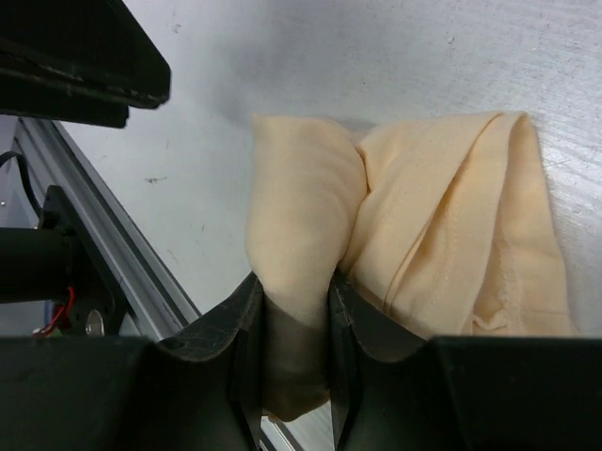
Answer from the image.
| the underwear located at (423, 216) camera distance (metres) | 0.117 |
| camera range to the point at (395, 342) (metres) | 0.075 |
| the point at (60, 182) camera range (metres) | 0.383 |
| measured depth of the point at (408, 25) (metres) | 0.142 |
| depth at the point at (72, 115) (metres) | 0.146 |
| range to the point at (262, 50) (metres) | 0.195 |
